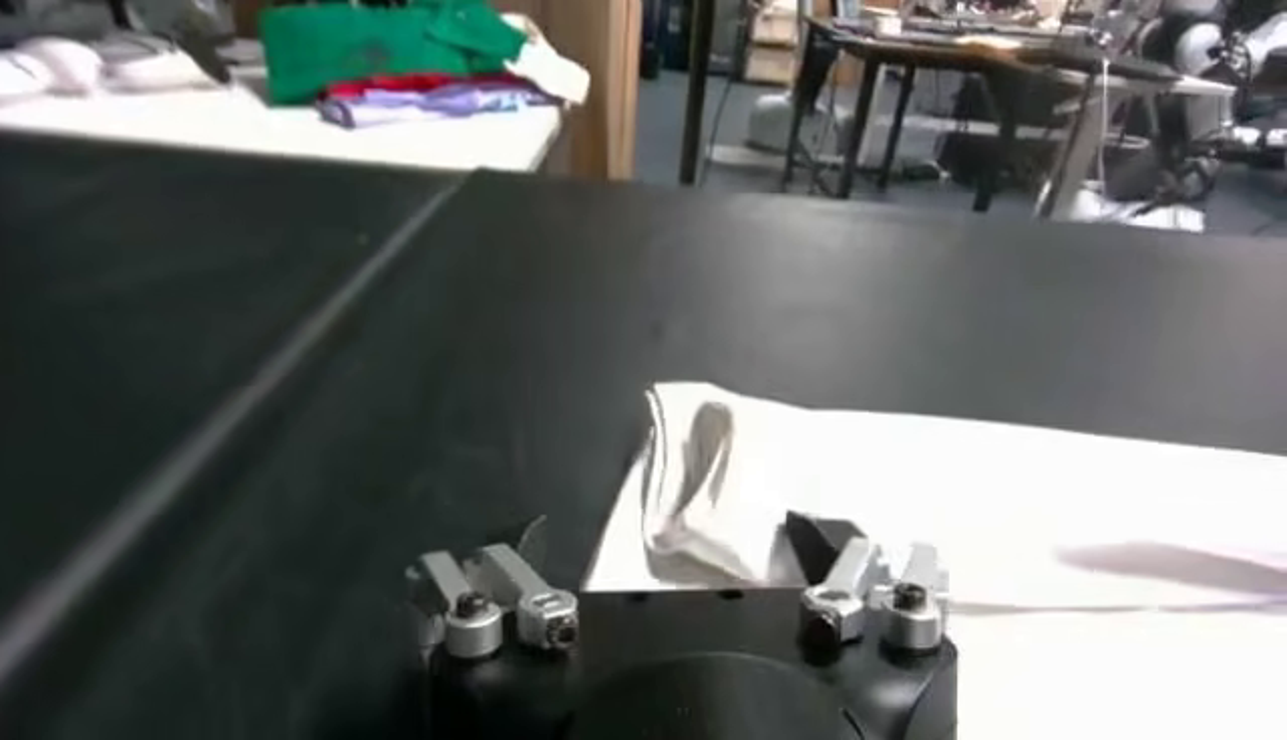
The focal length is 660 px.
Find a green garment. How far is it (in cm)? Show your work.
Location: (332, 43)
Edge pixels: (267, 56), (519, 31)
Size in the image = sqrt((519 - 267)**2 + (56 - 31)**2) = 253 px
Actual size ~ 28.4 cm
Distance = focal length * actual size / size in the image = 660 * 28.4 / 253 = 74.1 cm
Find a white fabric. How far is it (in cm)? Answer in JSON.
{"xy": [1111, 539], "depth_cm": 25.5}
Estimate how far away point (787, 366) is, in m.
0.34
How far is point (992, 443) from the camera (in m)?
0.28
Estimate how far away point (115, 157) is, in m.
0.52
